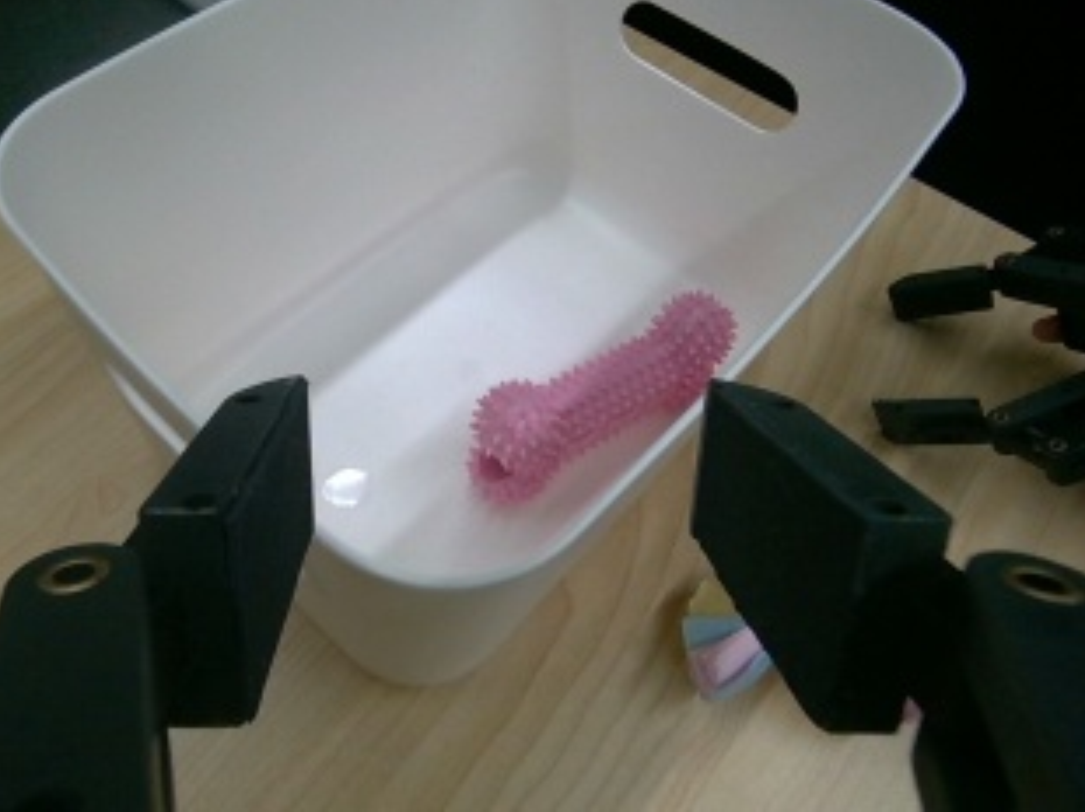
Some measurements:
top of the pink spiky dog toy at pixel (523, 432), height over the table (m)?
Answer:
0.060
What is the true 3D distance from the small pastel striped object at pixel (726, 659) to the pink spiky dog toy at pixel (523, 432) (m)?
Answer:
0.102
